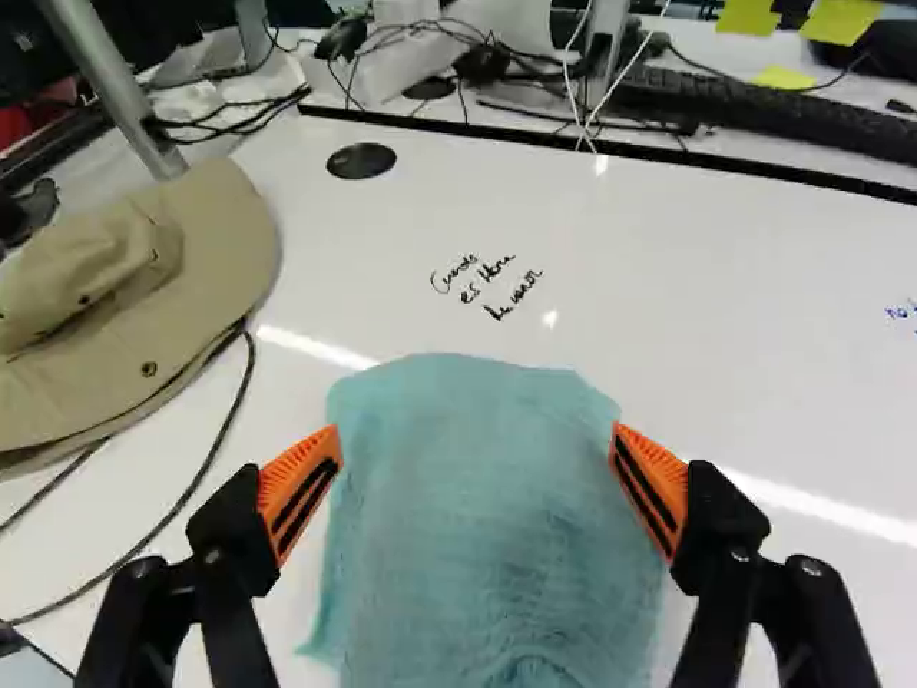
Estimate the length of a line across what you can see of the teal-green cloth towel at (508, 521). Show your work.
Actual span ~ 15.9 cm
Endpoints: (331, 521), (636, 521)
Apparent span = 636 - 331 = 305 px
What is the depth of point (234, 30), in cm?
85.5
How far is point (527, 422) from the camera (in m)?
0.175
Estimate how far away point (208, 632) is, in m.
0.086
